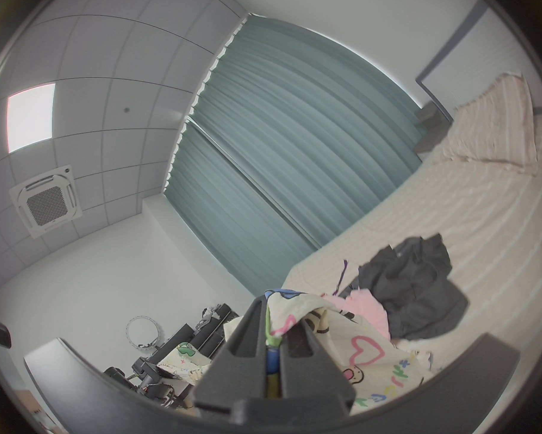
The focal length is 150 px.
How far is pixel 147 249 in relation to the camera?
218.9 centimetres

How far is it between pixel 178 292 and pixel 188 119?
8.770 ft

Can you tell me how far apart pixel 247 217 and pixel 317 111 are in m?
1.435

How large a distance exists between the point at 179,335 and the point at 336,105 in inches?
122.47

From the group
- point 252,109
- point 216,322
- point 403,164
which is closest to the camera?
point 403,164

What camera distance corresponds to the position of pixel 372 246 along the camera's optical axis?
70.5cm

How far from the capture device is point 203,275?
2.207 meters

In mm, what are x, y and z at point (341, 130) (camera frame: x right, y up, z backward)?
(645, 787, -1215)

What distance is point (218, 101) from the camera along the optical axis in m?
1.579

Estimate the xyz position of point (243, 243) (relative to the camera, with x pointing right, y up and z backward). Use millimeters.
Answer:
(-401, -384, -2180)

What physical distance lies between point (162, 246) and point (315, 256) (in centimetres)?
260.2

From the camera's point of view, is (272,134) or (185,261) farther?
(185,261)

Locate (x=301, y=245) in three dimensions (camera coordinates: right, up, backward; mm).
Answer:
(360, -337, -1796)

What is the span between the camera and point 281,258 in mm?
1995

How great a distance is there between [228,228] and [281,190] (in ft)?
3.327

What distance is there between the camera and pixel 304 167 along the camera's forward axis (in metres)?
1.470

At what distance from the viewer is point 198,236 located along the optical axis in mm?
2556

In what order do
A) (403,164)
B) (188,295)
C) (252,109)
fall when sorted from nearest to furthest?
1. (403,164)
2. (252,109)
3. (188,295)

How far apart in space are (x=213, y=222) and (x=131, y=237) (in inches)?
64.04

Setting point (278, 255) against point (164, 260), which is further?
point (164, 260)

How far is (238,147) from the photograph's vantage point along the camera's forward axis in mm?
1677

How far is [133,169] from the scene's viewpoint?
171.8 cm

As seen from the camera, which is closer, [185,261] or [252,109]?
[252,109]
